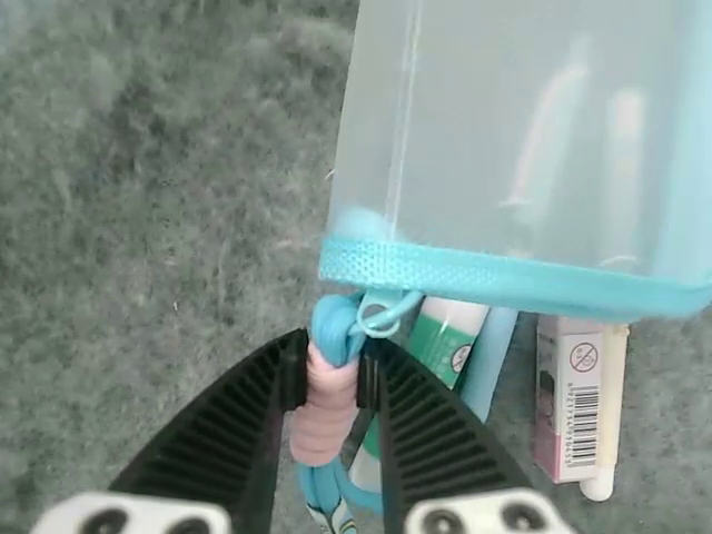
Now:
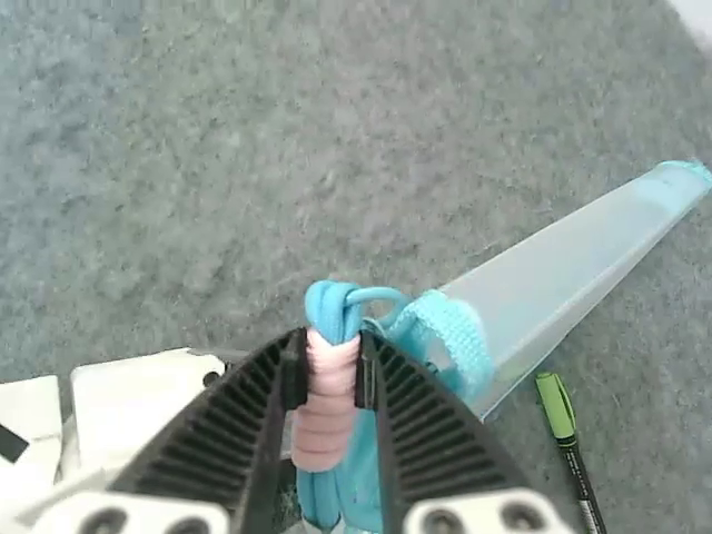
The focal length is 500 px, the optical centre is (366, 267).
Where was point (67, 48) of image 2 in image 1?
out of view
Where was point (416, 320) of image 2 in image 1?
moved
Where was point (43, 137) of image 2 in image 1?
out of view
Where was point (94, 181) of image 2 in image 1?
out of view
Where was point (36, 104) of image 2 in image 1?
out of view
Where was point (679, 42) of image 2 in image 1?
out of view
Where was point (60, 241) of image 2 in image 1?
out of view
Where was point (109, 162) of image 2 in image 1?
out of view
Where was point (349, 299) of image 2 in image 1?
moved
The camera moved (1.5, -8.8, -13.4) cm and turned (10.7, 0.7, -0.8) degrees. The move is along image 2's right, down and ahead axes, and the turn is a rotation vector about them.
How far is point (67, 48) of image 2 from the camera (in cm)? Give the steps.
Match in image 1: out of view, so can't triangulate
Estimated depth: about 29.5 cm
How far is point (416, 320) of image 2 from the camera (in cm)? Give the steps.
Match in image 1: it moved, so can't triangulate
Estimated depth: about 14.2 cm
